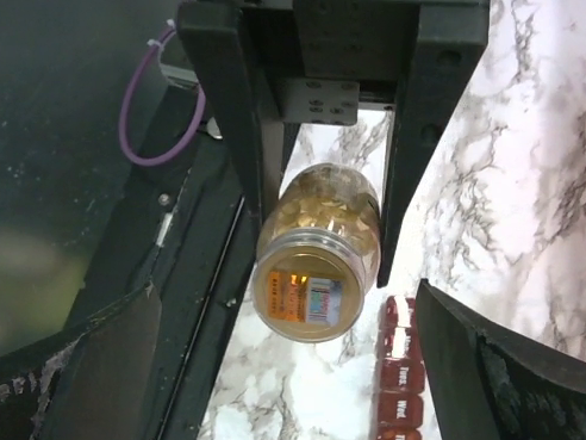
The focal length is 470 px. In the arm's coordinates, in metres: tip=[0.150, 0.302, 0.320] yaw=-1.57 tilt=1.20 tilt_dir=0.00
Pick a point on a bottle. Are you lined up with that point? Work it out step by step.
Bottle: at (318, 248)
Going straight down, the gripper lands at: (286, 308)
Error right in the image ≈ 0.011 m
Error up in the image ≈ 0.018 m
Image right, in the arm's axes = (cos(yaw), sin(yaw)) = (cos(-1.57), sin(-1.57)) = (0.001, -1.000)
Image up, in the arm's axes = (-sin(yaw), cos(yaw)) = (1.000, 0.001)
Move = error right * image right + error up * image up = 0.011 * (0.001, -1.000) + 0.018 * (1.000, 0.001) = (0.018, -0.011) m
New position = tip + move = (0.150, 0.302) + (0.018, -0.011) = (0.168, 0.291) m
Distance to move = sqrt(0.018^2 + (-0.011)^2) = 0.021 m
Lined up (within 0.02 m)? 0.021 >= 0.02, so no
